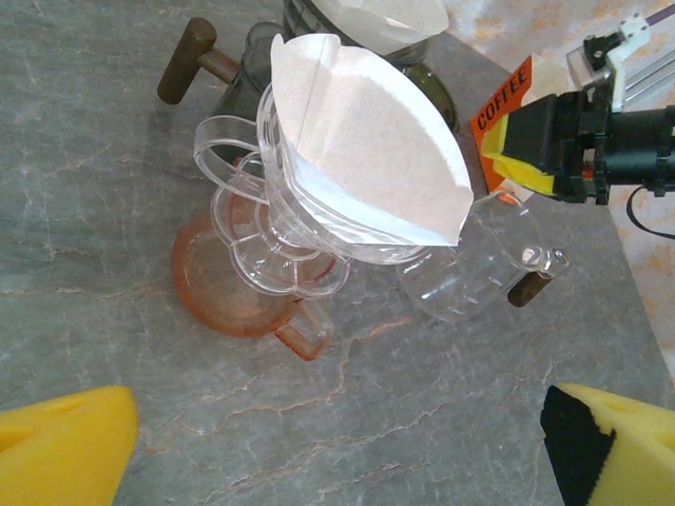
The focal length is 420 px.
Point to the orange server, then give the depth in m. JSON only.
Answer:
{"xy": [227, 285], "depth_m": 0.311}

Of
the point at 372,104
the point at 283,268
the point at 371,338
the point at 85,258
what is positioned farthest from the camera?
the point at 371,338

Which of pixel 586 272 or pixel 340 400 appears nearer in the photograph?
pixel 340 400

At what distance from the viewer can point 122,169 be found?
303mm

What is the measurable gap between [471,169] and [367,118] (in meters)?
0.415

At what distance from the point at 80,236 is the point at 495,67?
2.402 ft

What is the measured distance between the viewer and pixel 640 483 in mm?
65

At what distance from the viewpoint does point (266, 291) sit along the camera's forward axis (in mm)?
228

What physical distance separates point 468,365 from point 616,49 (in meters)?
0.301

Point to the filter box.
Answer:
(504, 106)

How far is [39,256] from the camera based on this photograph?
0.254 m

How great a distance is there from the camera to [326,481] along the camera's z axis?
0.971 ft

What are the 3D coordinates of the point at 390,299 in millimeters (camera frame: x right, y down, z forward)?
(55, 43, 394)

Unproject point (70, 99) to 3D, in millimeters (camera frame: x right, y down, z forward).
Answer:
(-192, -114, 302)

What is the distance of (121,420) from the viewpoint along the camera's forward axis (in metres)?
0.090

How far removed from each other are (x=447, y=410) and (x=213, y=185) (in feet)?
0.947

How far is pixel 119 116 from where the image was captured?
1.042 ft

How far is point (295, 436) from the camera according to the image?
0.296 m

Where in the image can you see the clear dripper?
(277,190)

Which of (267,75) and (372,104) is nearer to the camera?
(372,104)
